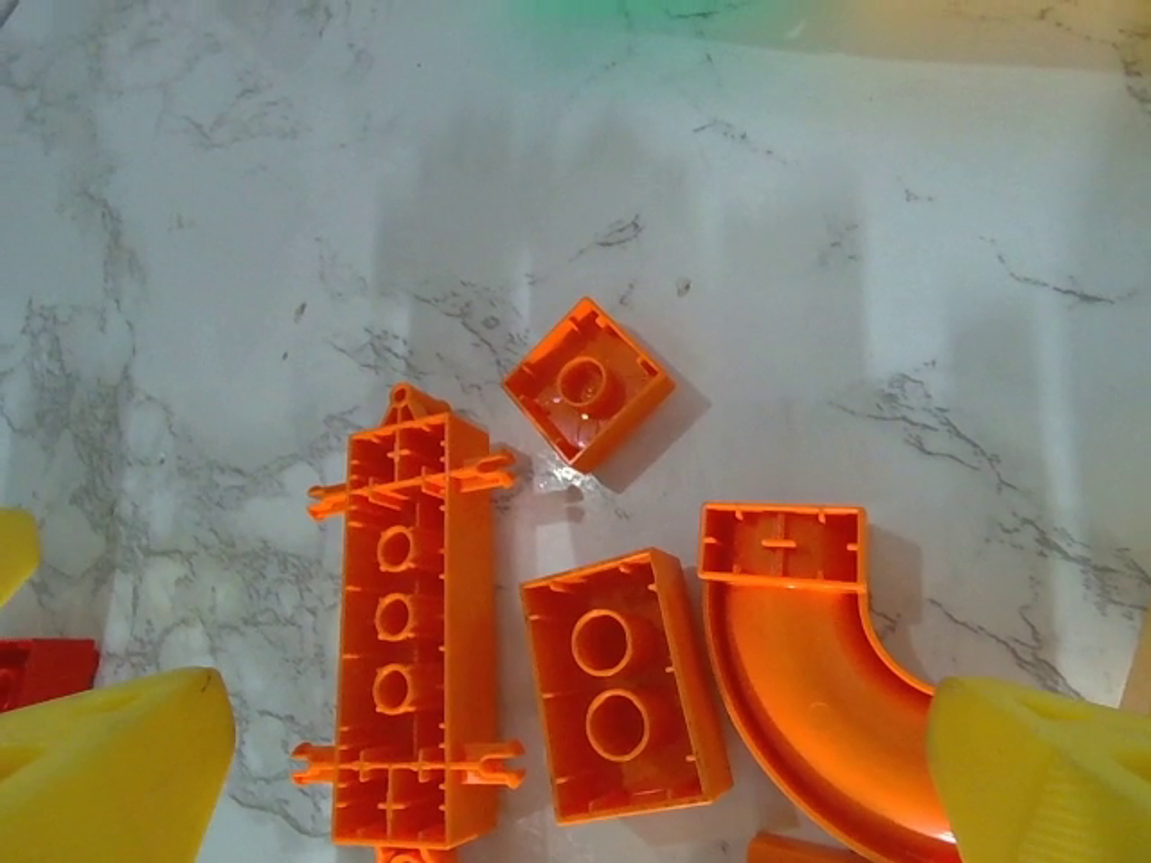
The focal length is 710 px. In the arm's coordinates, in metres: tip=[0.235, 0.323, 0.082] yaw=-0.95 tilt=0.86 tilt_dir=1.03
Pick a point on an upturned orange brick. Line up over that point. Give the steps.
Upturned orange brick: pixel (623, 684)
Spot straight below the gripper: (685, 704)
Offset right in the image ≈ -0.016 m
Offset up in the image ≈ 0.003 m
Image right, in the arm's axes = (cos(yaw), sin(yaw)) = (cos(-0.95), sin(-0.95)) = (0.582, -0.813)
Image up, in the arm's axes = (-sin(yaw), cos(yaw)) = (0.813, 0.582)
Move = offset right × image right + offset up × image up = -0.016 × (0.582, -0.813) + 0.003 × (0.813, 0.582) = (-0.007, 0.015) m
Target = tip + move = (0.235, 0.323) + (-0.007, 0.015) = (0.228, 0.338) m
Distance to move = √((-0.007)² + 0.015²) = 0.017 m
Already lined up (within 0.02 m)? 0.017 < 0.02, so yes
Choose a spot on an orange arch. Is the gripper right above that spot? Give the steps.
Orange arch: pixel (810, 684)
Spot straight below the gripper: (685, 704)
Offset right in the image ≈ 0.022 m
Offset up in the image ≈ 0.003 m
Image right, in the arm's axes = (cos(yaw), sin(yaw)) = (cos(-0.95), sin(-0.95)) = (0.582, -0.813)
Image up, in the arm's axes = (-sin(yaw), cos(yaw)) = (0.813, 0.582)
Move = offset right × image right + offset up × image up = 0.022 × (0.582, -0.813) + 0.003 × (0.813, 0.582) = (0.015, -0.016) m
Target = tip + move = (0.235, 0.323) + (0.015, -0.016) = (0.250, 0.307) m
Distance to move = √(0.015² + (-0.016)²) = 0.022 m
Lined up (within 0.02 m)? 0.022 ≥ 0.02, so no
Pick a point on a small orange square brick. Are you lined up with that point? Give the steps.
Small orange square brick: pixel (590, 380)
Spot straight below the gripper: (685, 704)
Offset right in the image ≈ -0.025 m
Offset up in the image ≈ 0.075 m
Image right, in the arm's axes = (cos(yaw), sin(yaw)) = (cos(-0.95), sin(-0.95)) = (0.582, -0.813)
Image up, in the arm's axes = (-sin(yaw), cos(yaw)) = (0.813, 0.582)
Move = offset right × image right + offset up × image up = -0.025 × (0.582, -0.813) + 0.075 × (0.813, 0.582) = (0.046, 0.064) m
Target = tip + move = (0.235, 0.323) + (0.046, 0.064) = (0.281, 0.387) m
Distance to move = √(0.046² + 0.064²) = 0.079 m
Lined up (within 0.02 m)? 0.079 ≥ 0.02, so no
